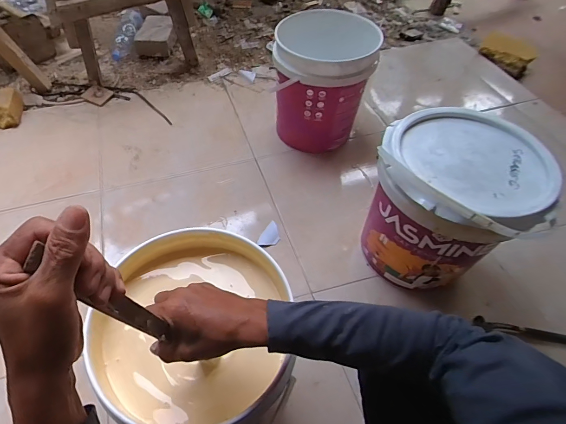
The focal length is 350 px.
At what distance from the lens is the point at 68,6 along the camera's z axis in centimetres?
110.2

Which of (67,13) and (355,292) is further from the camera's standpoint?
(67,13)

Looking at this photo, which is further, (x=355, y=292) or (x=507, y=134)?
(x=355, y=292)

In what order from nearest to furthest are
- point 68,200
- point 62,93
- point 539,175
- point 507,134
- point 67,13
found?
point 539,175, point 507,134, point 68,200, point 67,13, point 62,93

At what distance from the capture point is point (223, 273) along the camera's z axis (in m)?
0.574

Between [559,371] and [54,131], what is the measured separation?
1.400m

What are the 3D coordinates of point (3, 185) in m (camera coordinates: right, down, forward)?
(-0.868, -0.081, 1.010)

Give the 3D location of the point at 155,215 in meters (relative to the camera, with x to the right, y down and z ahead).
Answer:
(-0.377, 0.010, 1.001)

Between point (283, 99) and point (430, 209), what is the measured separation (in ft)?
1.931

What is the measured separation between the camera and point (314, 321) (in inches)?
15.44

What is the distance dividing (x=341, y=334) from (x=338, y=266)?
58.5cm

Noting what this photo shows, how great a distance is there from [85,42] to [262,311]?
129.8cm

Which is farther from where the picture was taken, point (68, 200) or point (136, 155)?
point (136, 155)

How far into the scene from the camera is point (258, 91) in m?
1.363

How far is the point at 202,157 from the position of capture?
116.2cm

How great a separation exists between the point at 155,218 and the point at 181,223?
0.078 metres

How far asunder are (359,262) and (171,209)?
55.4 cm

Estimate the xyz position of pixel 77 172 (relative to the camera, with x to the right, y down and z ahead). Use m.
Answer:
(-0.667, -0.129, 1.077)

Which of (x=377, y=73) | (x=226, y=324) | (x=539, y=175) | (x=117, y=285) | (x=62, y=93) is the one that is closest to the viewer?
(x=117, y=285)

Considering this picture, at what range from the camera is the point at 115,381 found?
0.481 metres

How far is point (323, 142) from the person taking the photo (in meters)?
1.131

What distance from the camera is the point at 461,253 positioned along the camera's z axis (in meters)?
0.744

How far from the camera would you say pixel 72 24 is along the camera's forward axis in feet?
3.735
